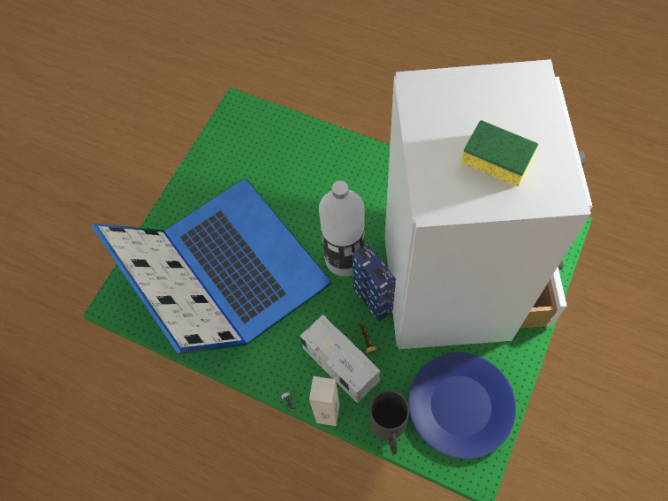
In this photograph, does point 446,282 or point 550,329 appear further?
point 550,329

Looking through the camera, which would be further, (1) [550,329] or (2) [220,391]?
(2) [220,391]

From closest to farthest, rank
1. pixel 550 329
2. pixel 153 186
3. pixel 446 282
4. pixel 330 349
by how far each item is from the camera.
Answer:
pixel 446 282 → pixel 330 349 → pixel 550 329 → pixel 153 186

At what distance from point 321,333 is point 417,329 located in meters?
0.192

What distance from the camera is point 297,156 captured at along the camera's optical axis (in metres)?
1.658

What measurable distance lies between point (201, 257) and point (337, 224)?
1.282ft

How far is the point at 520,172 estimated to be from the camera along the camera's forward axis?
0.927 metres

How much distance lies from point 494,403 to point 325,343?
1.179ft

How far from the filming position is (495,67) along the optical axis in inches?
41.21

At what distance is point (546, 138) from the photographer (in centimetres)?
99.0

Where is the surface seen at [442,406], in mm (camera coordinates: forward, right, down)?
(1387, 217, 312)

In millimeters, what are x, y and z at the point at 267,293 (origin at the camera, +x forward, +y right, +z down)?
(1496, -145, 94)

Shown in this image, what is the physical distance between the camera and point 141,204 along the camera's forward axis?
271.3 centimetres

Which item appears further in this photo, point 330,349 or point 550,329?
point 550,329

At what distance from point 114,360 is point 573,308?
1.644 m

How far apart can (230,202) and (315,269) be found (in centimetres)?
26.6

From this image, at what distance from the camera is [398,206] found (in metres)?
1.155

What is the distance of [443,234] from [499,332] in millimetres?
497

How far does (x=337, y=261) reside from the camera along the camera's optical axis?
4.758ft

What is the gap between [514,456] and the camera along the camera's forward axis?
7.390ft

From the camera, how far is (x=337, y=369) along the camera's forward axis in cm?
134.2

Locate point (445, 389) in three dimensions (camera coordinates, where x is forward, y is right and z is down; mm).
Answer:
(1401, 227, 281)

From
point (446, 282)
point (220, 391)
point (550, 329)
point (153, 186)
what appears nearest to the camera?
point (446, 282)
